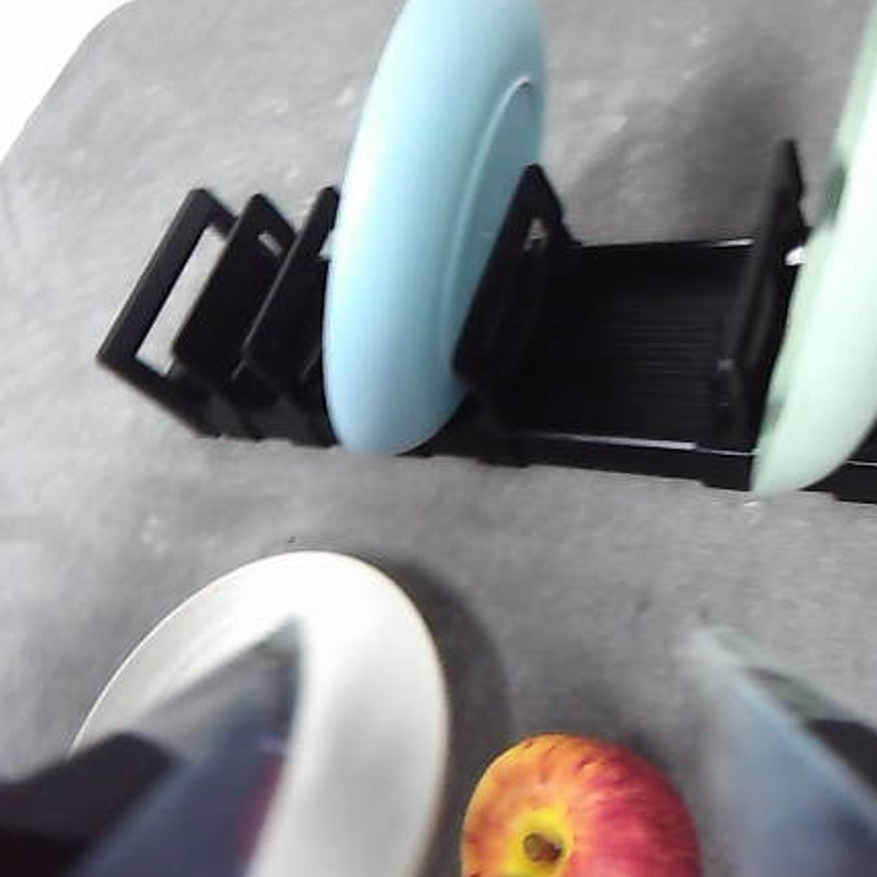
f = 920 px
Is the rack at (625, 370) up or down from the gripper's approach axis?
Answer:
down
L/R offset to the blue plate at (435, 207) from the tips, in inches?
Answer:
0.8 in to the left
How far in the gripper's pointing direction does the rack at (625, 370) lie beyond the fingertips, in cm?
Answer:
28.9 cm
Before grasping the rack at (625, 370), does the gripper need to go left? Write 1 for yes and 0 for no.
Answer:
0
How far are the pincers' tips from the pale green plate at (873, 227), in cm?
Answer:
13.9 cm
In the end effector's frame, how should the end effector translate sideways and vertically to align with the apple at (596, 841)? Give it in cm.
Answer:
2.8 cm to the right, 12.1 cm down
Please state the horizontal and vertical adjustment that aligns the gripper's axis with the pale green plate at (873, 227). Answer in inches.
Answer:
3.4 in to the right, 1.9 in up
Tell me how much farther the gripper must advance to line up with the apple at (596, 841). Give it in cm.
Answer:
9.0 cm
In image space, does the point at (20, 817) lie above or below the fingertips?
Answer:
below
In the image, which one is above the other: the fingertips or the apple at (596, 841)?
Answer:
the fingertips
